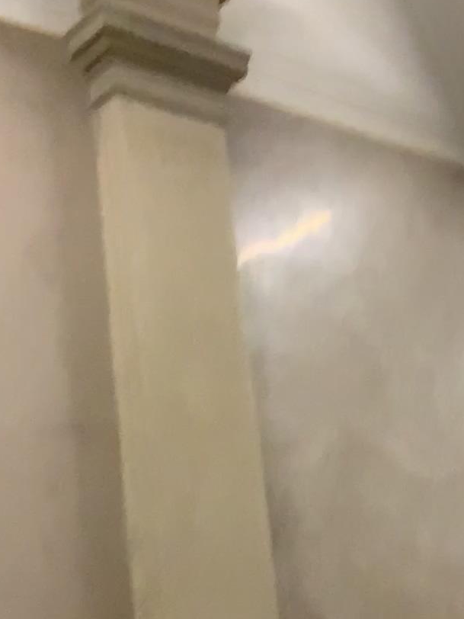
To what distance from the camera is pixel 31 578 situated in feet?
13.7

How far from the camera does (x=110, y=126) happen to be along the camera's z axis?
491 cm

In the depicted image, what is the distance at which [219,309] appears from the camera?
483 centimetres

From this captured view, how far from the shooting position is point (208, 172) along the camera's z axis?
196 inches

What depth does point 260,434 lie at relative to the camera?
15.8 ft

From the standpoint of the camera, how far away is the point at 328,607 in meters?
4.89

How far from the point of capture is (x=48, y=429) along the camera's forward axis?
443 centimetres

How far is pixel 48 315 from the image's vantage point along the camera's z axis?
15.1 feet
